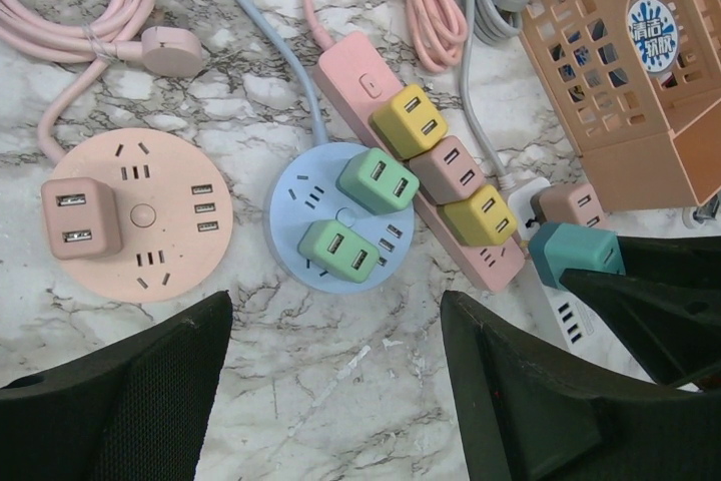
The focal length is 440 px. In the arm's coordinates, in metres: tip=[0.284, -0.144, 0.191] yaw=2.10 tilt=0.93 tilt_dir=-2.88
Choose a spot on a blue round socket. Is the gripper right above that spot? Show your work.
Blue round socket: at (307, 200)
Where the gripper would land: (262, 273)
Error right in the image ≈ 0.027 m
Error up in the image ≈ 0.050 m
Image right, in the arm's axes = (cos(yaw), sin(yaw)) = (cos(2.10), sin(2.10)) = (-0.505, 0.863)
Image up, in the arm's axes = (-sin(yaw), cos(yaw)) = (-0.863, -0.505)
Move = error right × image right + error up × image up = 0.027 × (-0.505, 0.863) + 0.050 × (-0.863, -0.505) = (-0.057, -0.002) m
Target = tip + move = (0.284, -0.144) + (-0.057, -0.002) = (0.227, -0.146) m
Distance to move = √((-0.057)² + (-0.002)²) = 0.057 m
Lined up (within 0.02 m)? 0.057 ≥ 0.02, so no
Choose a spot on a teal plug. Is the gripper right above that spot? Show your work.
Teal plug: at (570, 246)
Where the gripper would land: (262, 273)
Error right in the image ≈ 0.163 m
Error up in the image ≈ 0.018 m
Image right, in the arm's axes = (cos(yaw), sin(yaw)) = (cos(2.10), sin(2.10)) = (-0.505, 0.863)
Image up, in the arm's axes = (-sin(yaw), cos(yaw)) = (-0.863, -0.505)
Move = error right × image right + error up × image up = 0.163 × (-0.505, 0.863) + 0.018 × (-0.863, -0.505) = (-0.098, 0.132) m
Target = tip + move = (0.284, -0.144) + (-0.098, 0.132) = (0.186, -0.012) m
Distance to move = √((-0.098)² + 0.132²) = 0.164 m
Lined up (within 0.02 m)? 0.164 ≥ 0.02, so no
